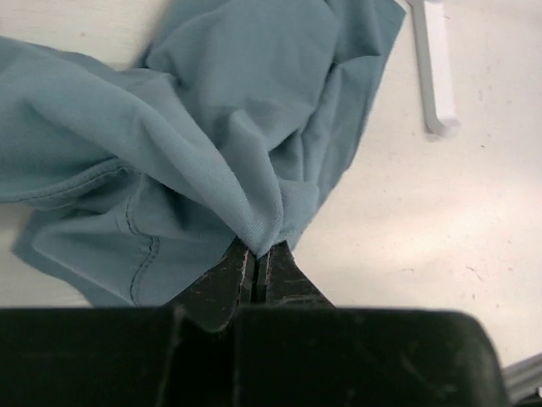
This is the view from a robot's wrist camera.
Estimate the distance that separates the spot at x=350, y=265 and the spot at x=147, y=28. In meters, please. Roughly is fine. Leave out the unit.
0.30
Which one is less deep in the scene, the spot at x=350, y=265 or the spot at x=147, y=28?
spot at x=147, y=28
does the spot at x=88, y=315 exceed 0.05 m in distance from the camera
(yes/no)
no
